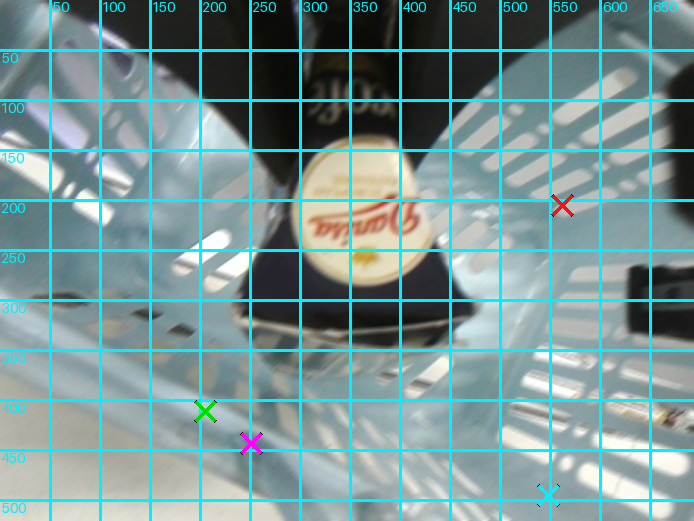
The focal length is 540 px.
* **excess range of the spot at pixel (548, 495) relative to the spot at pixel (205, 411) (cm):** 11.4
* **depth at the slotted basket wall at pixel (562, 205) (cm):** 29.8
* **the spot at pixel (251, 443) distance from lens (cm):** 14.0
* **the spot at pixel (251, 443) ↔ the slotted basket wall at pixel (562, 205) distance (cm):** 22.9
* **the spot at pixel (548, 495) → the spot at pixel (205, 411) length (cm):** 18.6
